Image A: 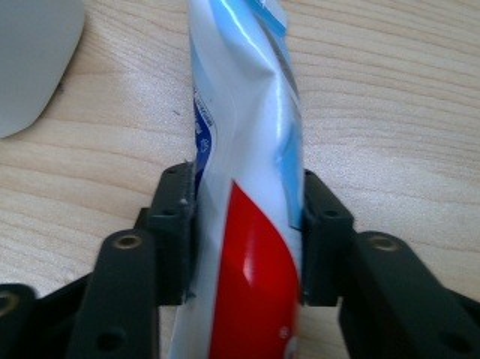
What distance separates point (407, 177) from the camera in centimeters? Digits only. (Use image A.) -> 12.0
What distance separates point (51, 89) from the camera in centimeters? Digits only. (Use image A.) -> 10.9
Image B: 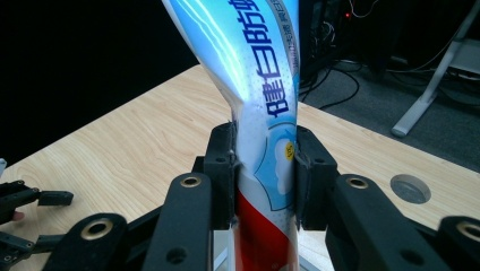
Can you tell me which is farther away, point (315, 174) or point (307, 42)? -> point (307, 42)
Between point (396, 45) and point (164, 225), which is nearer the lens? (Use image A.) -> point (164, 225)
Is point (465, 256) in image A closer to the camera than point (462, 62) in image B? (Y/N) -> Y
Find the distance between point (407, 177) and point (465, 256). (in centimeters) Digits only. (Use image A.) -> 3.1
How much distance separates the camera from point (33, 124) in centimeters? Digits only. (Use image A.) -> 11.3
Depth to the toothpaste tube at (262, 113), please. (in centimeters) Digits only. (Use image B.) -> 7.8
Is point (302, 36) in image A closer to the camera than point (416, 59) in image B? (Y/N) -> Y
